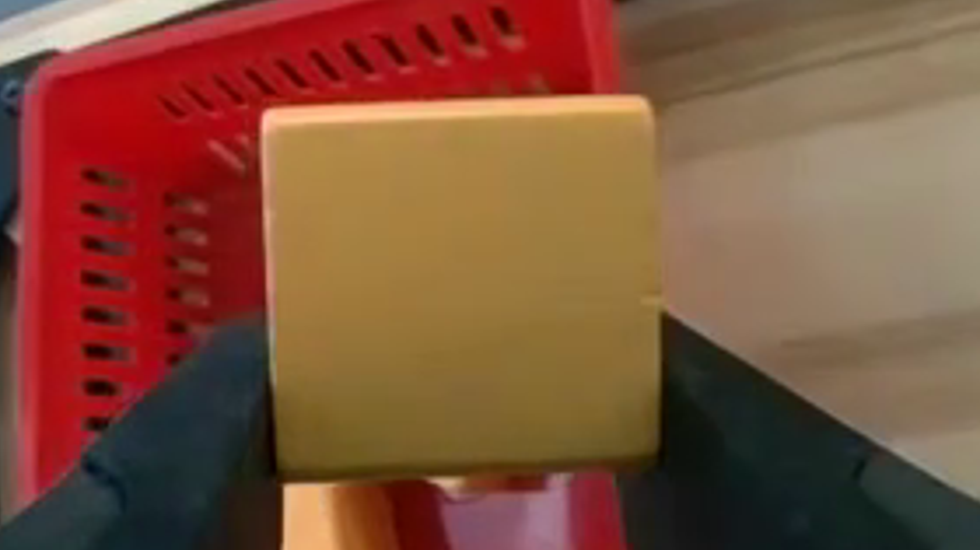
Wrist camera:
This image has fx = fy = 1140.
[request] Would you mind estimating how wide the block located at (460, 215) is in inches? Number only.
[reply] 1.2
